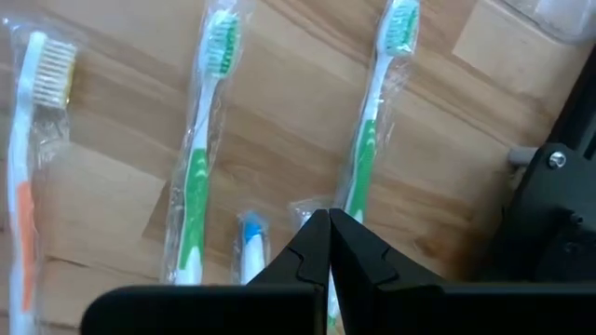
Q1. In order to align with the green-and-white toothbrush at (218, 49), should the arm translate left or right?
A1. left

Q2. How far forward is the green-and-white toothbrush at (218, 49), measured from the fingertips along where the gripper points? In mm, please. Number only.
A2. 53

